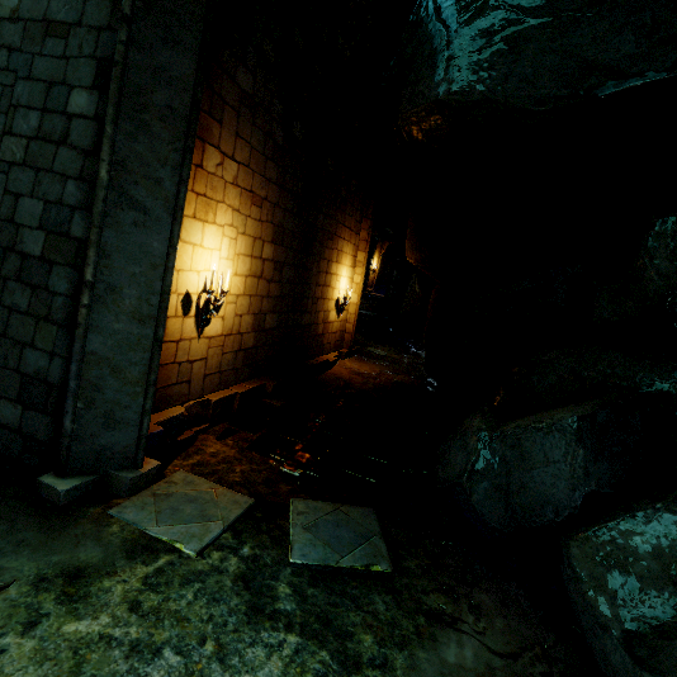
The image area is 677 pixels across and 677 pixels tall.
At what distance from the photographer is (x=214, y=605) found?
347cm

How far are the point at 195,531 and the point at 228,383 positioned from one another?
10.8 feet

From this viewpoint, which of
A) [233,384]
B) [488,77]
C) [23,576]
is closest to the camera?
[23,576]

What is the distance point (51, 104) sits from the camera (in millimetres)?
4854

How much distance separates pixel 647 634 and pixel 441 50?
6414 millimetres

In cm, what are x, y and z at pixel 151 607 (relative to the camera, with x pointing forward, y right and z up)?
(332, -148, -215)

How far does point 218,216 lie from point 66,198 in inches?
73.2

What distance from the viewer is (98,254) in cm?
425

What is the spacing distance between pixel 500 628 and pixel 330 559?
1.89m

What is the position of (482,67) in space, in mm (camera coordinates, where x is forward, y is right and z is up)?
(4629, 1677, 3138)

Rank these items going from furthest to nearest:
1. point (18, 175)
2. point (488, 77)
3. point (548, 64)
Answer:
point (18, 175) → point (488, 77) → point (548, 64)

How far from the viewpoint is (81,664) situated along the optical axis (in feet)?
9.18

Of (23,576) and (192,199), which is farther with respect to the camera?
(192,199)

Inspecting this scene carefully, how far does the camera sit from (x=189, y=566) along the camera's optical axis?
150 inches

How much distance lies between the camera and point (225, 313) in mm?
6713

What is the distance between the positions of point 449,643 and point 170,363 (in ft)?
15.3

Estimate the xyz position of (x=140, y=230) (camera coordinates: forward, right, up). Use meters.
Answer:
(4.38, -2.07, 1.13)

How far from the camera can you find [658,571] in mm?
3352

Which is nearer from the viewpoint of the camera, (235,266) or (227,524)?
(227,524)

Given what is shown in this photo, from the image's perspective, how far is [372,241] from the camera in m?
33.8

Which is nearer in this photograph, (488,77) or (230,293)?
(488,77)

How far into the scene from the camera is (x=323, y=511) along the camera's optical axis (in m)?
5.05

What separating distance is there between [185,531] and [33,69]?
18.1 ft
